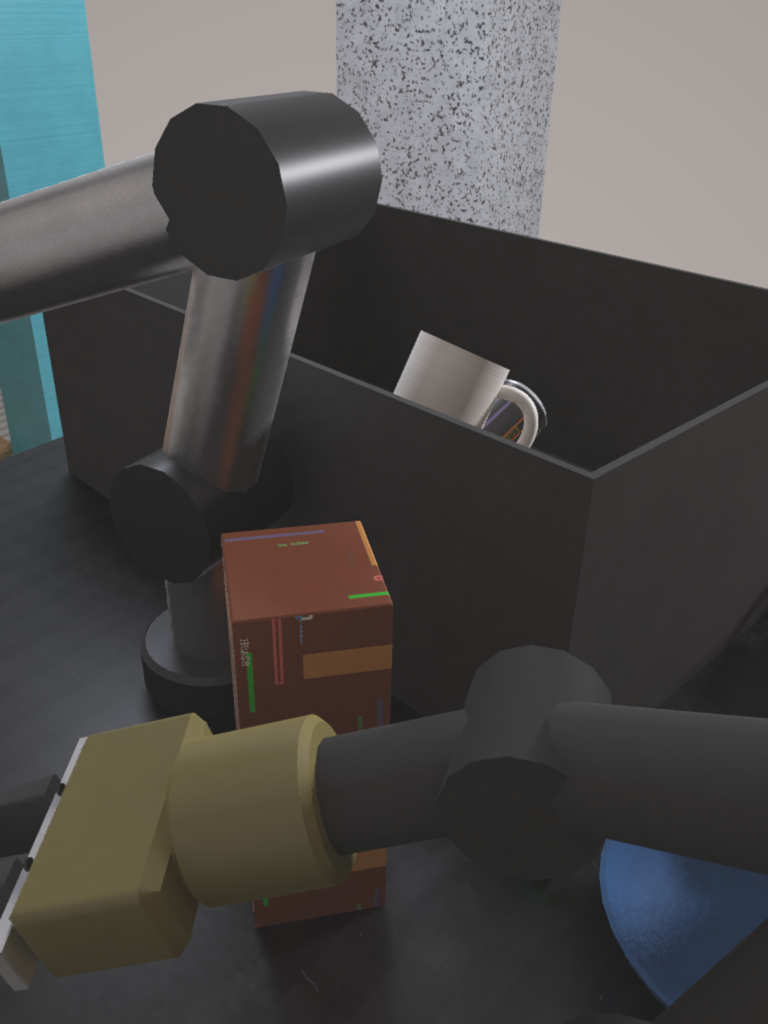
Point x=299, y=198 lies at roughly 42.1 centimetres from the camera.
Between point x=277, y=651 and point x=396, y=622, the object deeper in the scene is point x=396, y=622.
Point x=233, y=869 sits 30.1 centimetres from the camera.
